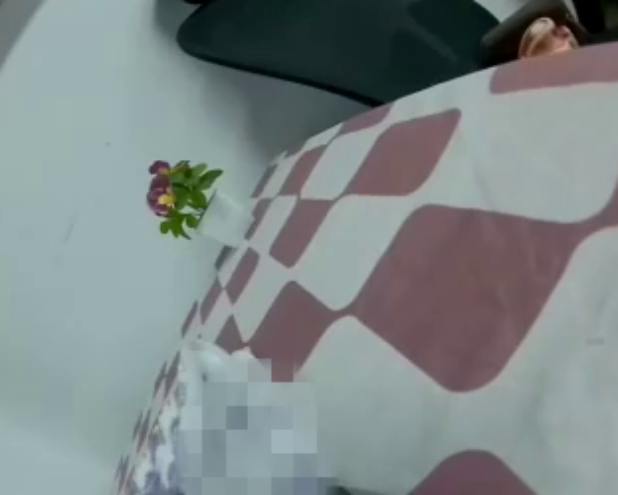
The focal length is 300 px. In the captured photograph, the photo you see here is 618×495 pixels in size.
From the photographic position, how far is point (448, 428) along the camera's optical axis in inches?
2.85

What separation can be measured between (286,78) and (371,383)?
1.359 feet

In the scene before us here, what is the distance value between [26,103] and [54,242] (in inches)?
10.88

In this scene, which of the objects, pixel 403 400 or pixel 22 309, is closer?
pixel 403 400

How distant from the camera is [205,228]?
1.317 feet

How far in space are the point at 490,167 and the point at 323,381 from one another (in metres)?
0.117

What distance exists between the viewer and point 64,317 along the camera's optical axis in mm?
475

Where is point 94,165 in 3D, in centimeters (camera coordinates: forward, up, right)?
(48.5, 17.4, -38.1)

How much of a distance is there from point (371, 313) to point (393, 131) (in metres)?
0.142

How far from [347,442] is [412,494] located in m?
0.034

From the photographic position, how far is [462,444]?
6.6cm

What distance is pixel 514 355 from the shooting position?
0.072m

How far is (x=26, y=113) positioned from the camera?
1.396 ft

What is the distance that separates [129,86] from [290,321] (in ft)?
1.846

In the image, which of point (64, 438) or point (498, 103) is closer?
point (498, 103)

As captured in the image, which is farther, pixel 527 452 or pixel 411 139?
pixel 411 139

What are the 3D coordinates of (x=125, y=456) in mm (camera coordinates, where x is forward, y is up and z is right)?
(455, -425, -391)

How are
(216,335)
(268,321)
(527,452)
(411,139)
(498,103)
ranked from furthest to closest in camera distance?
1. (216,335)
2. (268,321)
3. (411,139)
4. (498,103)
5. (527,452)

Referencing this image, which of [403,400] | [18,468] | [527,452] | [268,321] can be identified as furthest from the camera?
[18,468]

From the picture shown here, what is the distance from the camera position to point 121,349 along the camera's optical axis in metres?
0.522

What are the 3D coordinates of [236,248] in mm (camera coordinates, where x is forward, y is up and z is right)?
(438, 1, -105)

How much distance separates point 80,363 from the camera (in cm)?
48.9

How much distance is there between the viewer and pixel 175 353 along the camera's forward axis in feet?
1.583
